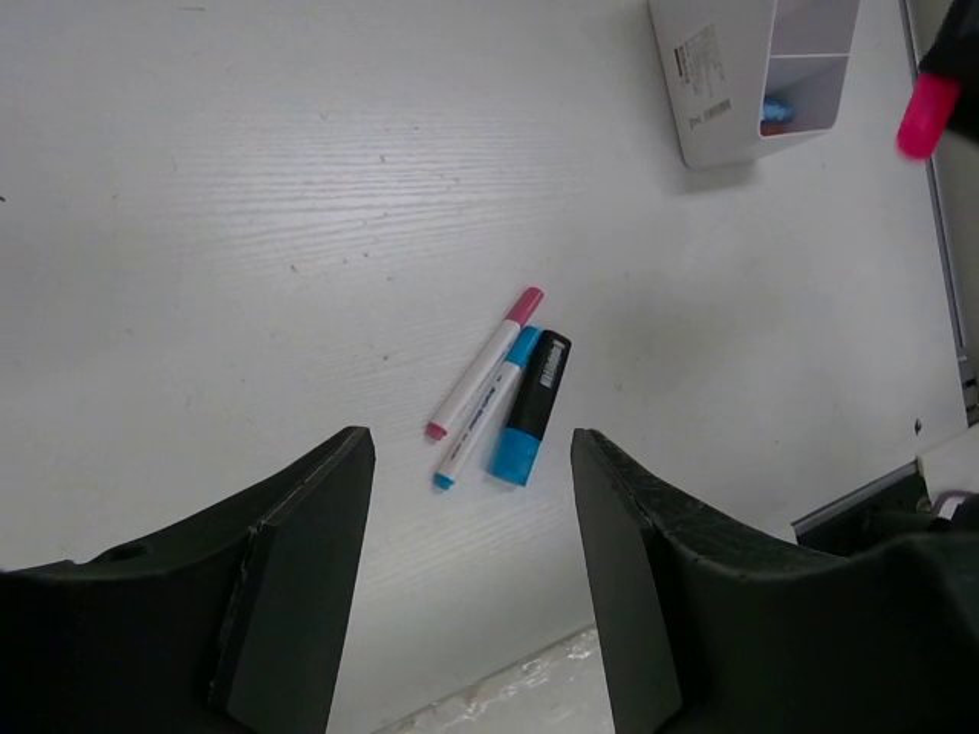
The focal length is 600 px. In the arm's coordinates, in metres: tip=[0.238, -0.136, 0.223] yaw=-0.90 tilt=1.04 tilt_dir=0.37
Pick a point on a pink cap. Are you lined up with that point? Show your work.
Pink cap: pixel (936, 92)
Going straight down, the gripper lands at: (317, 433)
Error right in the picture ≈ 0.237 m
Error up in the picture ≈ 0.153 m
Picture right, in the arm's axes = (cos(yaw), sin(yaw)) = (cos(-0.90), sin(-0.90)) = (0.622, -0.783)
Picture up, in the arm's axes = (-sin(yaw), cos(yaw)) = (0.783, 0.622)
Move = error right × picture right + error up × picture up = 0.237 × (0.622, -0.783) + 0.153 × (0.783, 0.622) = (0.267, -0.090) m
Goal = tip + move = (0.238, -0.136) + (0.267, -0.090) = (0.505, -0.226) m
Distance to move = √(0.267² + (-0.090)²) = 0.282 m
Lined up (within 0.02 m)? 0.282 ≥ 0.02, so no
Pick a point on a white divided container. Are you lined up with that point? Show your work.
White divided container: pixel (731, 52)
Going straight down, the gripper lands at: (317, 433)
Error right in the picture ≈ 0.263 m
Error up in the picture ≈ 0.260 m
Picture right, in the arm's axes = (cos(yaw), sin(yaw)) = (cos(-0.90), sin(-0.90)) = (0.622, -0.783)
Picture up, in the arm's axes = (-sin(yaw), cos(yaw)) = (0.783, 0.622)
Move = error right × picture right + error up × picture up = 0.263 × (0.622, -0.783) + 0.260 × (0.783, 0.622) = (0.367, -0.044) m
Goal = tip + move = (0.238, -0.136) + (0.367, -0.044) = (0.605, -0.180) m
Distance to move = √(0.367² + (-0.044)²) = 0.370 m
Lined up (within 0.02 m)? 0.370 ≥ 0.02, so no
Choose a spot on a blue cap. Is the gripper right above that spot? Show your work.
Blue cap: pixel (517, 447)
Going straight down, the gripper lands at: (317, 433)
Error right in the picture ≈ 0.124 m
Error up in the picture ≈ -0.011 m
Picture right, in the arm's axes = (cos(yaw), sin(yaw)) = (cos(-0.90), sin(-0.90)) = (0.622, -0.783)
Picture up, in the arm's axes = (-sin(yaw), cos(yaw)) = (0.783, 0.622)
Move = error right × picture right + error up × picture up = 0.124 × (0.622, -0.783) + (-0.011) × (0.783, 0.622) = (0.069, -0.104) m
Goal = tip + move = (0.238, -0.136) + (0.069, -0.104) = (0.307, -0.240) m
Distance to move = √(0.069² + (-0.104)²) = 0.125 m
Lined up (within 0.02 m)? 0.125 ≥ 0.02, so no
